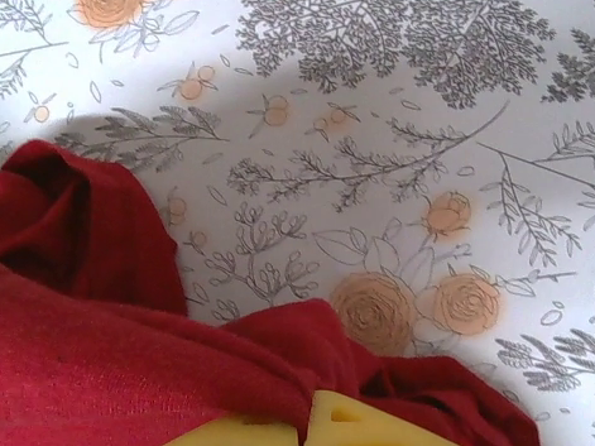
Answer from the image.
The photo places the spot at pixel x=590, y=313 at a depth of 7.8 in.
The spot at pixel x=270, y=156 lies at a distance from the spot at pixel x=417, y=368 of about 4.6 in.
The spot at pixel x=548, y=13 appears at a camera distance of 8.4 in.
For the spot at pixel x=270, y=156 versus the spot at pixel x=92, y=341, closer to the camera is the spot at pixel x=92, y=341.
The spot at pixel x=300, y=234 lies at roughly 9.0 in from the camera.
The spot at pixel x=417, y=368 sits 8.1 in from the camera.
